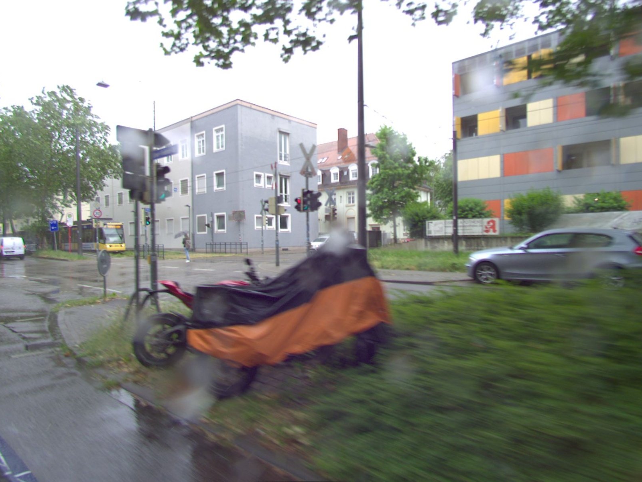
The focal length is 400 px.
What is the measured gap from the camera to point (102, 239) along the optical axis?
1397 inches

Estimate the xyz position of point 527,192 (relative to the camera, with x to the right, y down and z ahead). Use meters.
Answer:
(12.37, -2.83, 24.48)

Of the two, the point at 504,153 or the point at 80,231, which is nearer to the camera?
the point at 504,153

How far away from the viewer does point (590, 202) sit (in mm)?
19022

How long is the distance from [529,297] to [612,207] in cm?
1171

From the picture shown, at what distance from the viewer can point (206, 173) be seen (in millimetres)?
37842

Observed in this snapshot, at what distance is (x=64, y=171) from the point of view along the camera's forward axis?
39643 mm

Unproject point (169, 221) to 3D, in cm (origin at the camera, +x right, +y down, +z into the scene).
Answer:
(-1640, -201, 4269)

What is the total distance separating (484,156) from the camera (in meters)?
26.0

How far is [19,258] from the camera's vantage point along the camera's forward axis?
30.8m

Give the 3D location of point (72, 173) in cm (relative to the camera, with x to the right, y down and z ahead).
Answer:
(-2246, -588, 3533)

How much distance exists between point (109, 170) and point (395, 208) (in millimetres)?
28994

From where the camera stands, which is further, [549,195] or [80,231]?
[80,231]

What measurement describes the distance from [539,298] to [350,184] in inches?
2097

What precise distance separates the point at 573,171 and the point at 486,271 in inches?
642

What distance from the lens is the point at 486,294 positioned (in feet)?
35.2

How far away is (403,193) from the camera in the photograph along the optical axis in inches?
1013

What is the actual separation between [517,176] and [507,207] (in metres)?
3.80

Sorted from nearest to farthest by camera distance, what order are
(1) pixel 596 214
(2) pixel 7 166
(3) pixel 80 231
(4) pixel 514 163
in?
1. (1) pixel 596 214
2. (4) pixel 514 163
3. (3) pixel 80 231
4. (2) pixel 7 166

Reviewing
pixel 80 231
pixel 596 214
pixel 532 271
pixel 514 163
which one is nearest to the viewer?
pixel 532 271

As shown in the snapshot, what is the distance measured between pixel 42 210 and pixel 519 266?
37.8 m

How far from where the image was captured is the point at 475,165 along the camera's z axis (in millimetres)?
26404

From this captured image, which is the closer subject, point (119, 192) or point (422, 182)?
point (422, 182)
